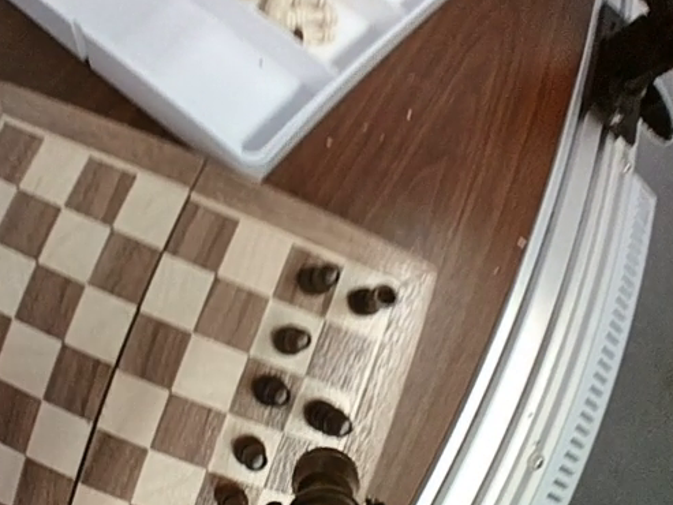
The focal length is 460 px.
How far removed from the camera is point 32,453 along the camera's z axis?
173 mm

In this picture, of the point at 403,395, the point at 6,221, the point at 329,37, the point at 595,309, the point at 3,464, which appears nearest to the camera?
the point at 3,464

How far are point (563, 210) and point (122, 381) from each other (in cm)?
32.5

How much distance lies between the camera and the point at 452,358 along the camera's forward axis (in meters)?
0.276

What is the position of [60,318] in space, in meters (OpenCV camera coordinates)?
(-0.133, 0.030, 0.192)

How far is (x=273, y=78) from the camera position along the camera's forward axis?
276mm

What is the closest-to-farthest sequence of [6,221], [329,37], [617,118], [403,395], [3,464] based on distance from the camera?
[3,464] → [6,221] → [403,395] → [329,37] → [617,118]

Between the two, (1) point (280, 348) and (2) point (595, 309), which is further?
(2) point (595, 309)

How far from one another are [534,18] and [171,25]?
33.0cm

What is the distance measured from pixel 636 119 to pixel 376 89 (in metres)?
0.290

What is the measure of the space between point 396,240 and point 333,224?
0.054m

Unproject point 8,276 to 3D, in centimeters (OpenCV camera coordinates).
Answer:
(-16.2, 0.9, 18.8)

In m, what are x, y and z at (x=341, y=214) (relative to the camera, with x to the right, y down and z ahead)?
(0.003, -0.022, 0.274)

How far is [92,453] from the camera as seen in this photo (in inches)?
7.19

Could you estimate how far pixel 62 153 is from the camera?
208 mm

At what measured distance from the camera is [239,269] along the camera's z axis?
0.224m

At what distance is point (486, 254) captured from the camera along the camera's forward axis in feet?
0.985

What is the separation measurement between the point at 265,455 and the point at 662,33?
1.457ft

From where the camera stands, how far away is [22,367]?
0.594ft

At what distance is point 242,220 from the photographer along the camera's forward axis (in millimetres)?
230

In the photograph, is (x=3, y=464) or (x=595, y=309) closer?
(x=3, y=464)

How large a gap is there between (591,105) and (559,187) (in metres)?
0.115

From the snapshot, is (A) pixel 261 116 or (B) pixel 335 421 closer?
(B) pixel 335 421
